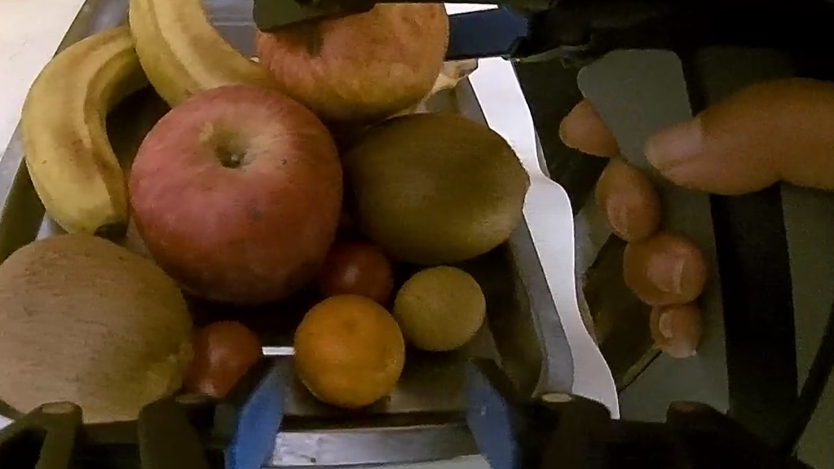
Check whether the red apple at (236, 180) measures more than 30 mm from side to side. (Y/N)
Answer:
Y.
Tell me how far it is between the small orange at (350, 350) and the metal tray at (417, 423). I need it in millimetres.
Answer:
31 mm.
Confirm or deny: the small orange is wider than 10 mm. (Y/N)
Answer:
Y.
